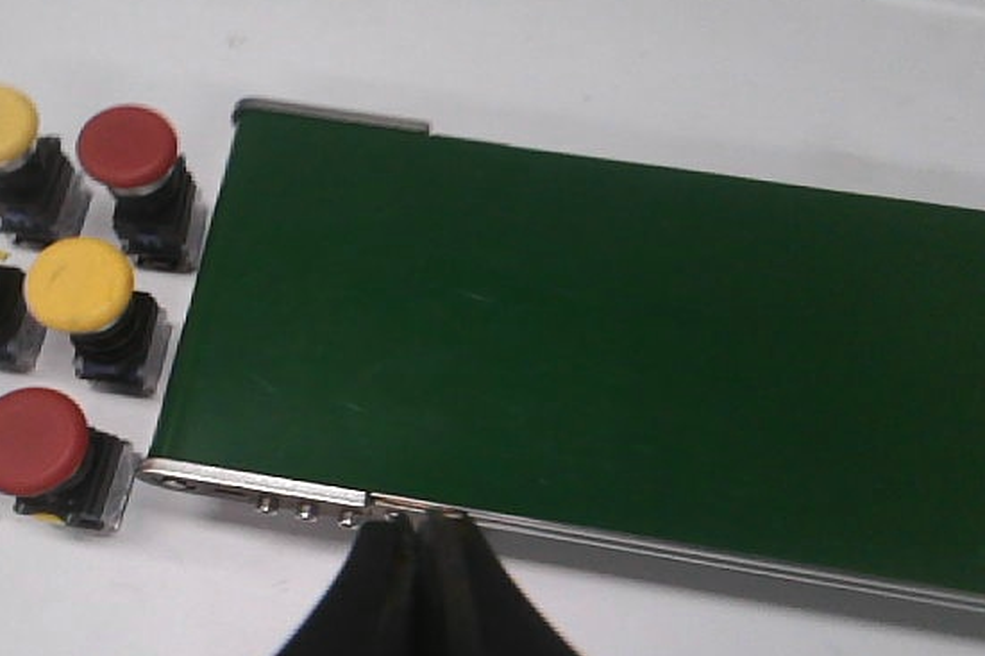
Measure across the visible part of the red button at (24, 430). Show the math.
Real size ≈ 3.6 cm
Opposite edges: (7, 396), (52, 487)
Size in the image = sqrt((52 - 7)^2 + (487 - 396)^2) = 102 px
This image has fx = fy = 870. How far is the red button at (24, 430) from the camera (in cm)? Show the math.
Distance = focal length * real size / size in the image = 870 * 3.6 / 102 = 30.7 cm
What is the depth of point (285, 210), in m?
0.336
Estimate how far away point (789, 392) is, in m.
0.316
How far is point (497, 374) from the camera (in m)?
0.315
